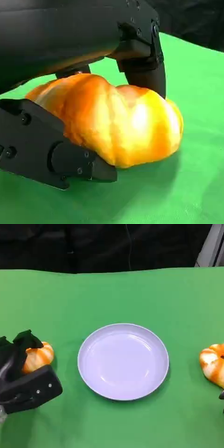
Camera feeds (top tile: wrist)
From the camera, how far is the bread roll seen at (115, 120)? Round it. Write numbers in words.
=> five inches
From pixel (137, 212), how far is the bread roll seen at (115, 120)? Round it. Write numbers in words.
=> two inches
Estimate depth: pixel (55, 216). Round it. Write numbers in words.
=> five inches
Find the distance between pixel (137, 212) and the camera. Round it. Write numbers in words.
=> five inches
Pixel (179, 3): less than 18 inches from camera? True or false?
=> false
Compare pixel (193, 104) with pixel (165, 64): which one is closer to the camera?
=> pixel (193, 104)
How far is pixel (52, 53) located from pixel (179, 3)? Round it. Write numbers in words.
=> thirty-two inches
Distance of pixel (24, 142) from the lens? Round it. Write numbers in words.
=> three inches
